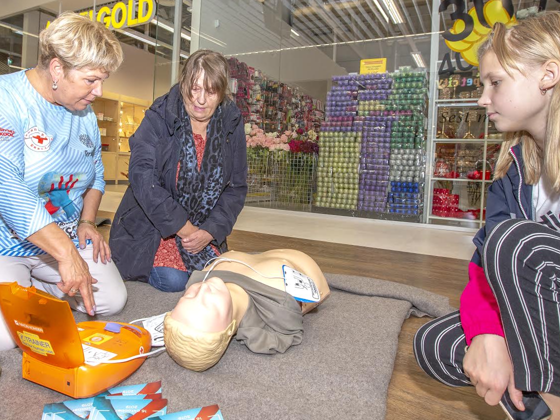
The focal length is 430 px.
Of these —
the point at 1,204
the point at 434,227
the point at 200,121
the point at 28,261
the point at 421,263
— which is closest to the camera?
the point at 1,204

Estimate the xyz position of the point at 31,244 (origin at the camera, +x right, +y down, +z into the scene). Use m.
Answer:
(-0.97, 0.13, 1.69)

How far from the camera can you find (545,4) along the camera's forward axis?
5220 mm

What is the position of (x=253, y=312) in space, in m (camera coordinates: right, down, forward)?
(-0.10, 0.37, 1.58)

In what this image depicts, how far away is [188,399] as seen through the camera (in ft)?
4.11

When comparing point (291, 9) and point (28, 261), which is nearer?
point (28, 261)

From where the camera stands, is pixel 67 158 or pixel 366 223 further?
pixel 366 223

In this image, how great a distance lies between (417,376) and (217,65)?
1.64 metres

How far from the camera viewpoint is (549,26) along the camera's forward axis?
1.07 meters

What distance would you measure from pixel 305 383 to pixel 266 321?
0.29m

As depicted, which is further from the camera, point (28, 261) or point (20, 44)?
point (20, 44)

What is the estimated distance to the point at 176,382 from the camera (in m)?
1.35

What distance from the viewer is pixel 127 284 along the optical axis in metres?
2.35

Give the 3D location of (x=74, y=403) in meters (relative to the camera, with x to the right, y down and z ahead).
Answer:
(-0.52, 0.49, 1.11)

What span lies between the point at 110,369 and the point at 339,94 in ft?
18.2

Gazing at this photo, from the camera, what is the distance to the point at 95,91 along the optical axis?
1.59 metres

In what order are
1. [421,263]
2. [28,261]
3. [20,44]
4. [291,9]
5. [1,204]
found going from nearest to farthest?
[1,204] → [28,261] → [421,263] → [291,9] → [20,44]

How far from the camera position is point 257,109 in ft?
23.2

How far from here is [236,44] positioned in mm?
7376

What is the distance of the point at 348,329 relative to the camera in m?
1.81

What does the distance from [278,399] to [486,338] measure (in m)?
0.61

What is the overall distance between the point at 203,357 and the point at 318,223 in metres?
4.24

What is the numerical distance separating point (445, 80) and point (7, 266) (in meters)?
5.51
